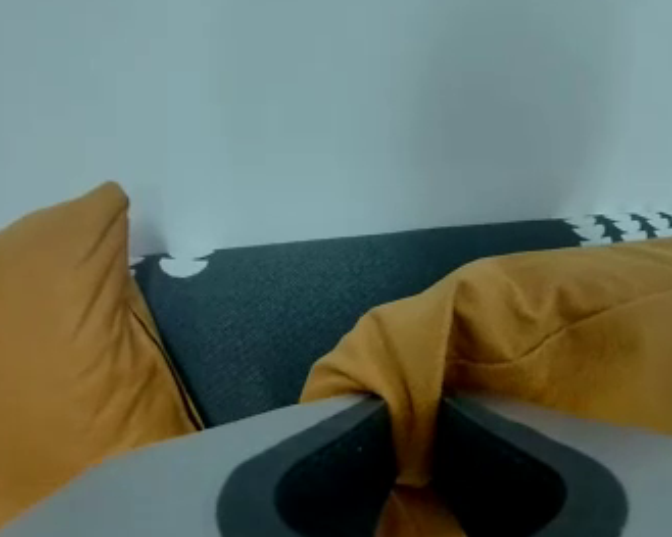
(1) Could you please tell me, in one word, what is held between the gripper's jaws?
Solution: Fabric
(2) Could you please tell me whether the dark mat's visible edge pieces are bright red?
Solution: No, they look white.
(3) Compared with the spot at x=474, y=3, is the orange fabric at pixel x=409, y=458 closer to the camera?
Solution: yes
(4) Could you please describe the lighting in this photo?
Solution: Dim, with a cool tint
